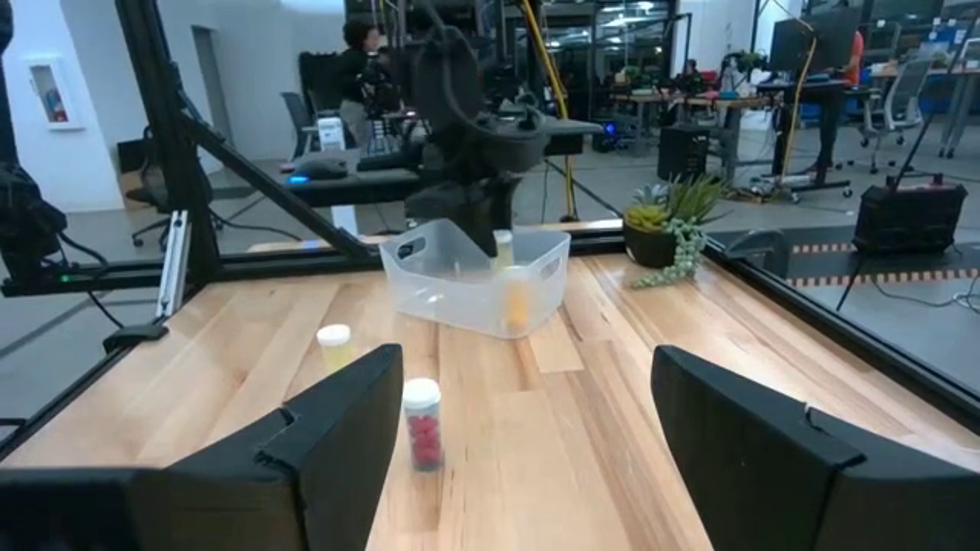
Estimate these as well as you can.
to point at the white cap at <420, 395> how must the gripper move in left right and up down
In centimeters, please.
=> Left 5.5 cm and down 13.5 cm.
Depth of the white cap at <420, 395> from the viewer, in centimeters?
=> 33.6 cm.
sideways move needed to align with the small medicine bottle at <334, 334>, in centimeters?
=> Left 14.0 cm.
what's the forward distance to the small medicine bottle at <334, 334> from the fingertips along the approach axis
In centimeters, please.
=> 28.3 cm.
